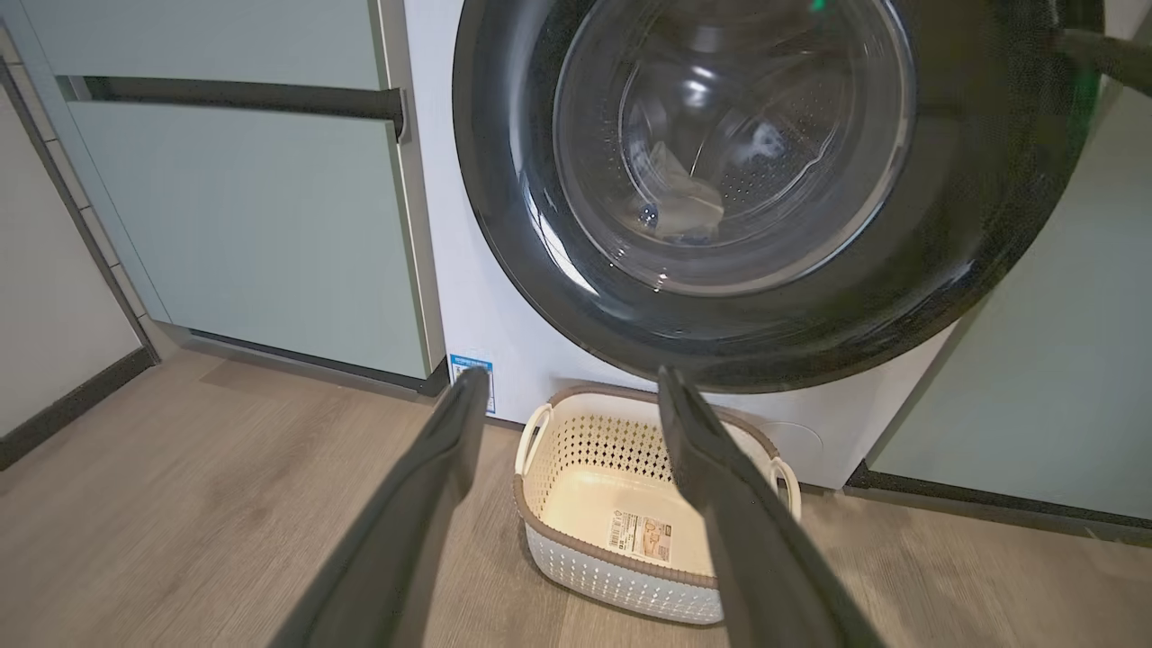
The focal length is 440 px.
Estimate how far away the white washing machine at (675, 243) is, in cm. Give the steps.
Physical span ≈ 58.7 cm
Edge pixels: (433, 243), (1028, 243)
Apparent span = 1028 - 433 = 595 px
Distance = focal length × physical span / apparent span = 440 × 58.7 / 595 = 43.4 cm
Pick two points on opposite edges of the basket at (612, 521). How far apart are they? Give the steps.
Physical span ≈ 27.0 cm
Edge pixels: (573, 388), (639, 612)
Apparent span = √((639 - 573)² + (612 - 388)²) = 234 px
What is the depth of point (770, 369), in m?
0.47
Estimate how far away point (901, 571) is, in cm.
56.1
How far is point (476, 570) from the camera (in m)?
0.55
